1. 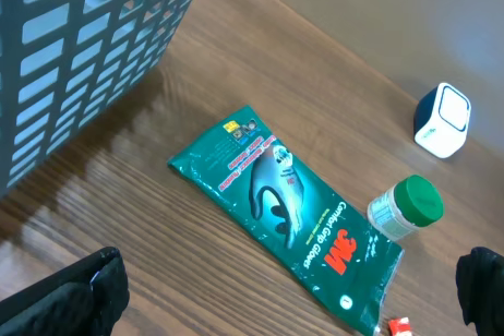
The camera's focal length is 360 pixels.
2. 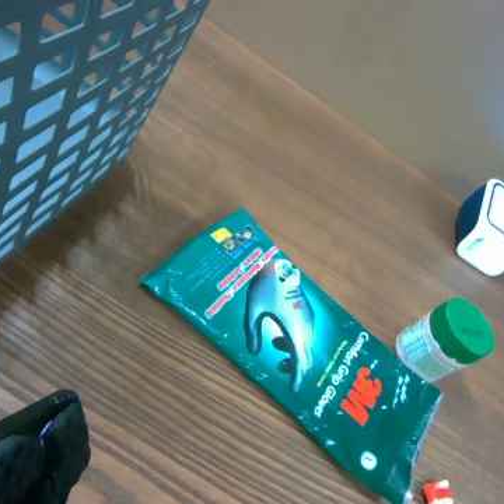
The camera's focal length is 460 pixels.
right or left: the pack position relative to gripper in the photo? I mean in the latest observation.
right
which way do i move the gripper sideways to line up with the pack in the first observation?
right
